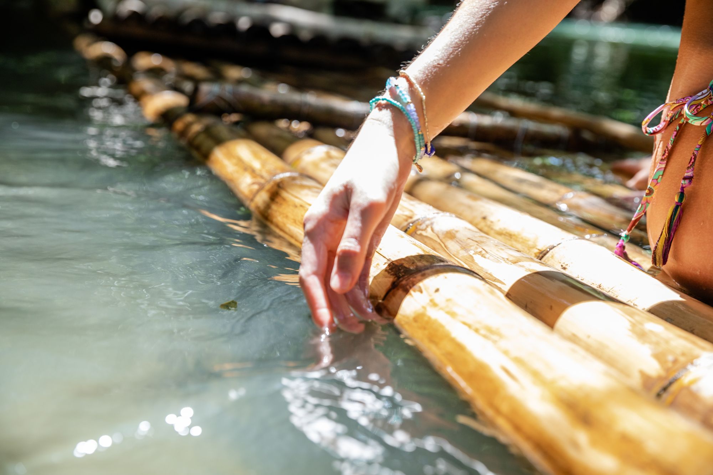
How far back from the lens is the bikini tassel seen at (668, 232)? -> 52.2 centimeters.
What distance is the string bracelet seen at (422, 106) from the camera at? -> 46.8 centimeters.
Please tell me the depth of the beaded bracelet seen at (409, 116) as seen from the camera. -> 46.3 centimeters.
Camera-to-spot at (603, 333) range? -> 44.8 centimeters.
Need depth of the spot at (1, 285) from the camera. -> 51.0 centimeters.
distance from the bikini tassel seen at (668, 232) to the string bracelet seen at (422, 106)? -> 20.5 centimeters.
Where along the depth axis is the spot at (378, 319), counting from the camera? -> 48.9 centimeters.
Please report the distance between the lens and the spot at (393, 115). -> 46.6 centimeters.
